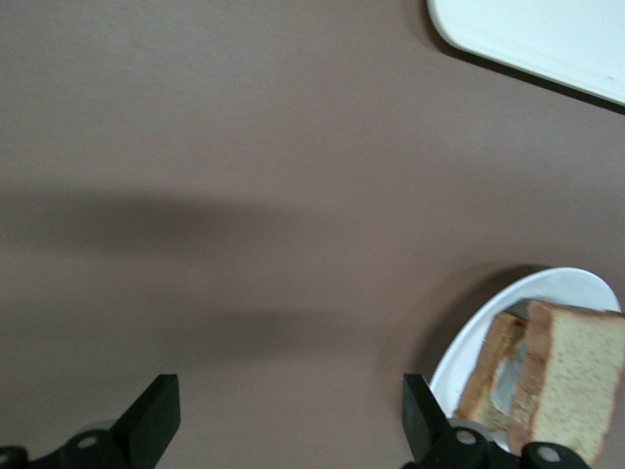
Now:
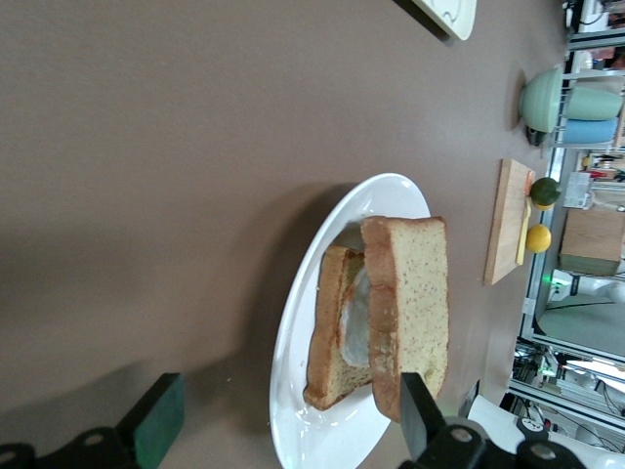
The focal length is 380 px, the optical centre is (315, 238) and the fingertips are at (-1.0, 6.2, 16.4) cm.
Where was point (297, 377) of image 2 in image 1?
[450, 399]
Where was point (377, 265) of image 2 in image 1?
[535, 339]
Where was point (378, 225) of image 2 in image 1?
[542, 309]
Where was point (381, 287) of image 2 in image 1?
[534, 357]
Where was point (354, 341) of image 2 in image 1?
[504, 390]
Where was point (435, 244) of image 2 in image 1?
[609, 338]
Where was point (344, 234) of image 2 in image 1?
[517, 305]
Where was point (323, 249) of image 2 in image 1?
[495, 312]
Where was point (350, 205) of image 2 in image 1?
[525, 286]
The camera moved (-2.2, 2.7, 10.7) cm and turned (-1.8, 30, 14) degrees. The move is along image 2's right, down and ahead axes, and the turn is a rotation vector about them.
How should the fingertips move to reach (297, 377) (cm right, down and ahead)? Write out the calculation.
In image 1: (450, 399)
Lens distortion: small, but the parallax is too slight for a reliable depth
Depth ≈ 24.9 cm
Right of the camera = (x - centre x) × depth / focal length = (297 - 315) × 24.9 / 380 = -1.2 cm
Down from the camera = (y - centre y) × depth / focal length = (377 - 238) × 24.9 / 380 = 9.1 cm
From the fingertips = (right, down, depth) - fingertips = (-1.2, 9.1, 24.9) - (-1.0, 6.2, 16.4) = (-0.2, 2.9, 8.5) cm
Between the fingers? no
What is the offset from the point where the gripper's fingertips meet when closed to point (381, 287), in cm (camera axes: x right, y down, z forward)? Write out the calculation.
In image 1: (534, 357)
Lens distortion: too large to triangulate
Depth ≈ 22.8 cm
Right of the camera = (x - centre x) × depth / focal length = (381 - 315) × 22.8 / 380 = 4.0 cm
Down from the camera = (y - centre y) × depth / focal length = (287 - 238) × 22.8 / 380 = 2.9 cm
From the fingertips = (right, down, depth) - fingertips = (4.0, 2.9, 22.8) - (-1.0, 6.2, 16.4) = (5.0, -3.3, 6.4) cm
Between the fingers? no
